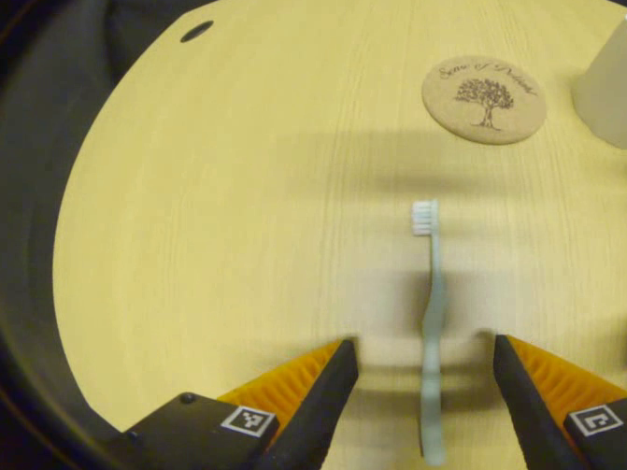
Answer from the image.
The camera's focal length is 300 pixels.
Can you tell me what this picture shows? A gripper with black and orange fingers is over a pale wooden table holding a toothbrush, a round coaster and part of a white object at the edge.
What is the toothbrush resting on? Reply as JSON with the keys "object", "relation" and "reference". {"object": "toothbrush", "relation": "on", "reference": "table"}
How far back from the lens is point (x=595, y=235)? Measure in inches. 4.6
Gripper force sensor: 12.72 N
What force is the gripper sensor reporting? The gripper force sensor reports 12.72 N.
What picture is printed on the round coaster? It has a dark drawing of a leafy tree with lettering curved above it.
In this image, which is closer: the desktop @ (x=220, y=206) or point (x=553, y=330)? point (x=553, y=330)
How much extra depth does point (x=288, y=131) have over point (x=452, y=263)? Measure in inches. 1.9
